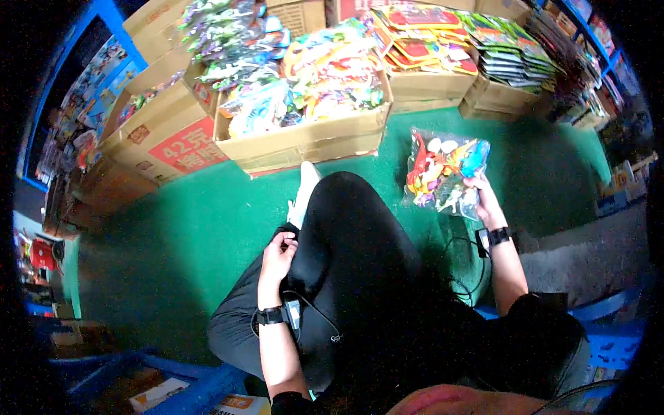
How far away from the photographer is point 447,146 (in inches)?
20.07

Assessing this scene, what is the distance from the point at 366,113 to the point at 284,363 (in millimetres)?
618

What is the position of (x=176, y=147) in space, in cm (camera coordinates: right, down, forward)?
(-57.0, -23.0, 55.3)

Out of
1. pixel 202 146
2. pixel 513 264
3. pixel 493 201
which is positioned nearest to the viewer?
pixel 513 264

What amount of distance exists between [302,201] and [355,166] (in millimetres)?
233

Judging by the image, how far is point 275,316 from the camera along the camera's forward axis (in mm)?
396

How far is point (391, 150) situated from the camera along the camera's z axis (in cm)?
74.0

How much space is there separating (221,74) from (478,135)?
1.015 meters

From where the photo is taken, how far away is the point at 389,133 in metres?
0.750

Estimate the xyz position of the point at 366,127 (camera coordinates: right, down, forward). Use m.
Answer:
(0.075, -0.238, 0.550)

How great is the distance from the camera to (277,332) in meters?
0.367

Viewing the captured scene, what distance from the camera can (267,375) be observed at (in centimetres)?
33.3

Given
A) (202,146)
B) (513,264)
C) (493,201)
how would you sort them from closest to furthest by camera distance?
(513,264)
(493,201)
(202,146)

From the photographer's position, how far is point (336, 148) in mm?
642

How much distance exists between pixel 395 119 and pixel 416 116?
0.316 ft

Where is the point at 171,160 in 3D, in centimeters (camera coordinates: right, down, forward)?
(-64.5, -20.5, 61.1)

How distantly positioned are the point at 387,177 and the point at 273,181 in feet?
1.319

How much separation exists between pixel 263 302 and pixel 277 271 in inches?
3.00

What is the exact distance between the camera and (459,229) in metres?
0.664

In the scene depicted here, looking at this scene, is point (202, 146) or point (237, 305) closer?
point (237, 305)

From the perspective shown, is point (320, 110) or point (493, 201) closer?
point (493, 201)

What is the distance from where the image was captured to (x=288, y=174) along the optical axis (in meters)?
0.723

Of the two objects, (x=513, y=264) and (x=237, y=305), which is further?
(x=237, y=305)
